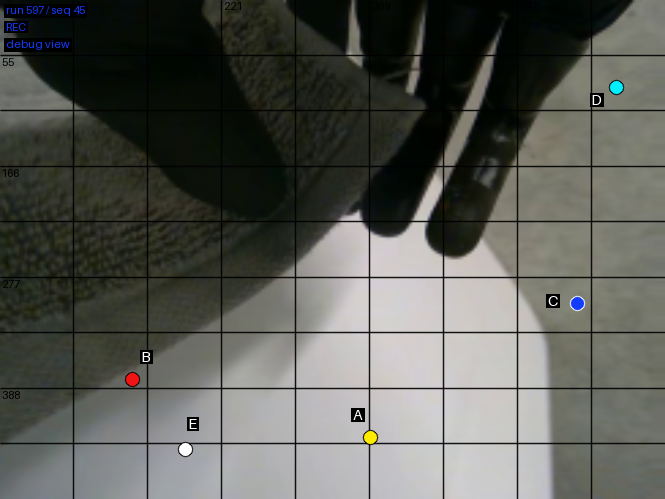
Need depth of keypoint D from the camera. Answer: approximately 451 mm
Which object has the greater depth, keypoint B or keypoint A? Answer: keypoint A
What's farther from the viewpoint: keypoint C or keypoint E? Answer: keypoint C
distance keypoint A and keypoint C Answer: approximately 461 mm
